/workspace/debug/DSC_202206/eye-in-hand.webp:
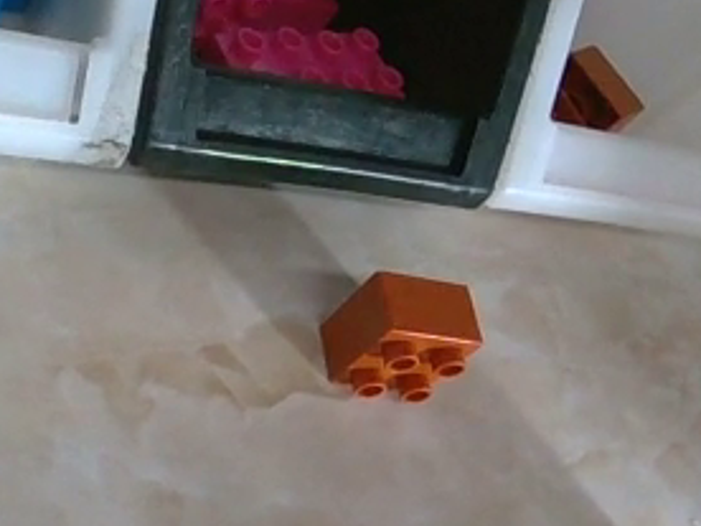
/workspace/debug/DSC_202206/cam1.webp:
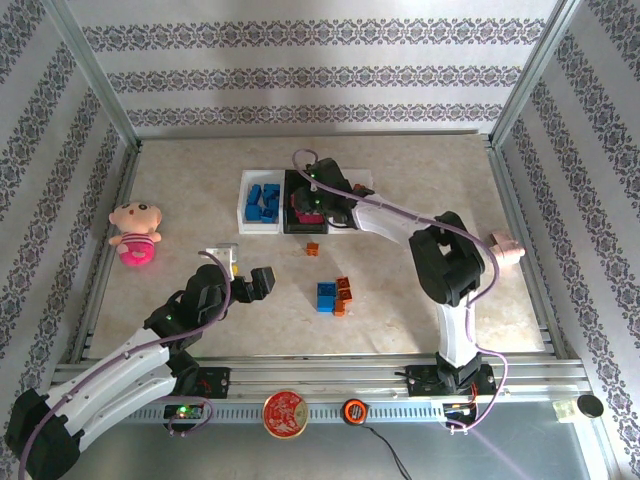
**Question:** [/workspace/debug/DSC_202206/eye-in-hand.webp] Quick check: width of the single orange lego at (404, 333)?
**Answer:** 4.5 cm

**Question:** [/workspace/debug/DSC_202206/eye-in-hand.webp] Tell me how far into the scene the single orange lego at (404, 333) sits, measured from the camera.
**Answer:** 26.5 cm

